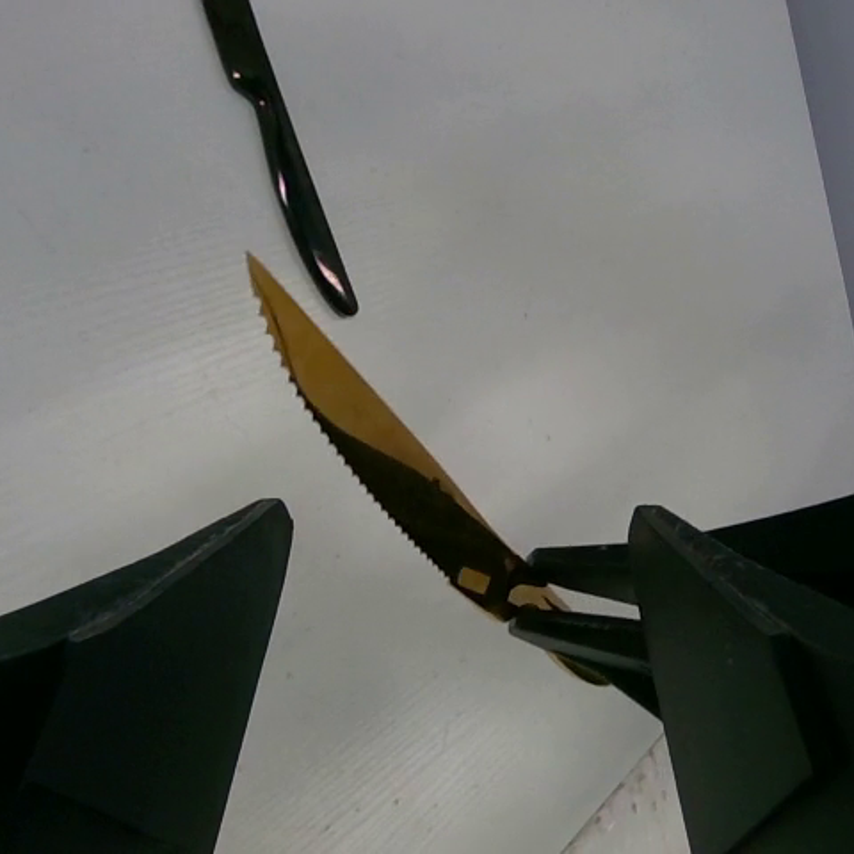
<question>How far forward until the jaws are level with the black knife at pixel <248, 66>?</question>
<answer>Approximately 207 mm.</answer>
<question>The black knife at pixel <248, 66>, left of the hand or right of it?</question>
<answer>For the black knife at pixel <248, 66>, it's left.</answer>
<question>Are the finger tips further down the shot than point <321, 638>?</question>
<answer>No.</answer>
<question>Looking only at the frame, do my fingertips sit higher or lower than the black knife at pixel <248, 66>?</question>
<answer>The fingertips are lower in the frame.</answer>
